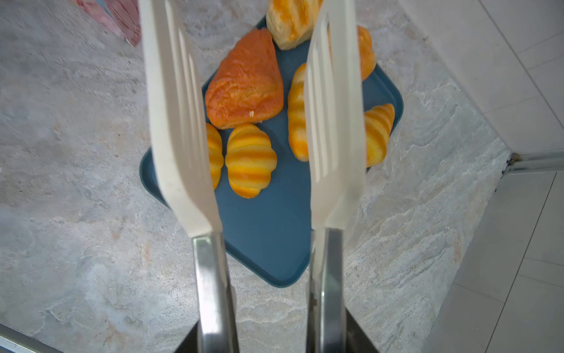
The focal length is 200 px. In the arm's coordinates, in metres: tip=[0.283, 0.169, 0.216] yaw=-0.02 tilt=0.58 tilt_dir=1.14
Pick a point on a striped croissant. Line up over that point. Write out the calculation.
Striped croissant: at (251, 156)
Where the gripper would land: (234, 236)
Gap right in the image ≈ 0.016 m
Gap up in the image ≈ 0.098 m
Image right, in the arm's axes = (cos(yaw), sin(yaw)) = (cos(-0.02), sin(-0.02)) = (1.000, -0.020)
Image up, in the arm's axes = (-sin(yaw), cos(yaw)) = (0.020, 1.000)
Move = gap right × image right + gap up × image up = 0.016 × (1.000, -0.020) + 0.098 × (0.020, 1.000) = (0.018, 0.098) m
Goal = tip + move = (0.283, 0.169) + (0.018, 0.098) = (0.301, 0.267) m
Distance to move = √(0.018² + 0.098²) = 0.100 m
Already lined up (within 0.02 m)? 0.100 ≥ 0.02, so no
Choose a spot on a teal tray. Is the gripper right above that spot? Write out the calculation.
Teal tray: at (267, 222)
Where the gripper would land: (234, 236)
Gap right in the image ≈ 0.050 m
Gap up in the image ≈ 0.016 m
Image right, in the arm's axes = (cos(yaw), sin(yaw)) = (cos(-0.02), sin(-0.02)) = (1.000, -0.020)
Image up, in the arm's axes = (-sin(yaw), cos(yaw)) = (0.020, 1.000)
Move = gap right × image right + gap up × image up = 0.050 × (1.000, -0.020) + 0.016 × (0.020, 1.000) = (0.050, 0.015) m
Goal = tip + move = (0.283, 0.169) + (0.050, 0.015) = (0.333, 0.184) m
Distance to move = √(0.050² + 0.015²) = 0.052 m
Lined up (within 0.02 m)? 0.052 ≥ 0.02, so no
